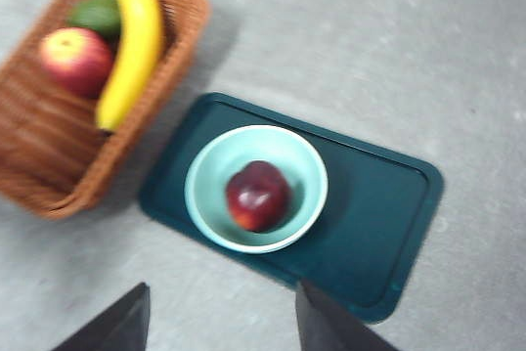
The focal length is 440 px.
Could you tell me whether the teal bowl would fit into a gap 300 mm wide?
A: No B: Yes
Answer: B
Range to the dark maroon plum?
A: 745 mm B: 374 mm
Answer: B
Need depth of the green fruit from the camera.
A: 180 mm B: 837 mm C: 301 mm D: 502 mm
Answer: D
Camera distance of the teal bowl?
A: 138 mm B: 237 mm C: 409 mm D: 80 mm
Answer: C
